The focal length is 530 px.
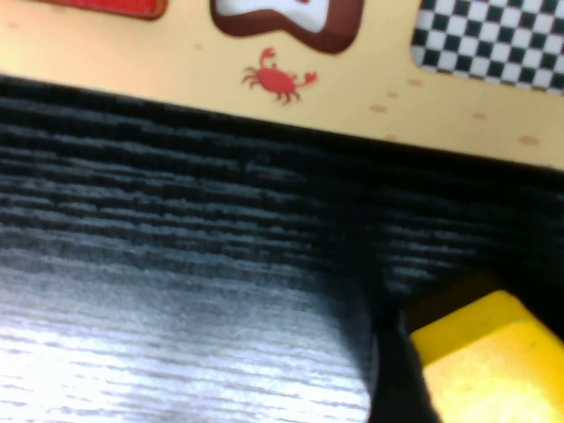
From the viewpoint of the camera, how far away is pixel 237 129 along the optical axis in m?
0.10

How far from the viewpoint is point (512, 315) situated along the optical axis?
0.10 m

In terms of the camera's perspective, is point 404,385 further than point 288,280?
No

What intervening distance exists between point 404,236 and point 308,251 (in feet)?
0.06

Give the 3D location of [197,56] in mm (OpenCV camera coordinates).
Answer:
(-13, -27, 90)

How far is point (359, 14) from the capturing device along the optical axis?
0.09 meters

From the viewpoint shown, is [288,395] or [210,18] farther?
[288,395]

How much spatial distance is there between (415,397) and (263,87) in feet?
0.18

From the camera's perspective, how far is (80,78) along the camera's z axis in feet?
0.30

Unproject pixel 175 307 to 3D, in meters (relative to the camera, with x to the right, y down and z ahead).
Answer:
(-0.021, 0.019, 0.114)

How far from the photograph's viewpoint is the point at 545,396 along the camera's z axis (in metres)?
0.10

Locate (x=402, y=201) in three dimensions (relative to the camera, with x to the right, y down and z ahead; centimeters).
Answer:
(2.5, -0.3, 10.7)

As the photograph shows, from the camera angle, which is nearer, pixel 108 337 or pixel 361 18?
pixel 361 18

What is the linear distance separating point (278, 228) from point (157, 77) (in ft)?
0.12

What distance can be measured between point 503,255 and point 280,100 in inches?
2.23

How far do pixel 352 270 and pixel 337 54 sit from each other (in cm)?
4.5

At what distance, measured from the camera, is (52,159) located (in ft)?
0.34

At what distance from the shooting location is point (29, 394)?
0.12 meters

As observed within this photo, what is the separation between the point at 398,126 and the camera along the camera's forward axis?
9.5 centimetres

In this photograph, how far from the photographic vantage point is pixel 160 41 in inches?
3.53
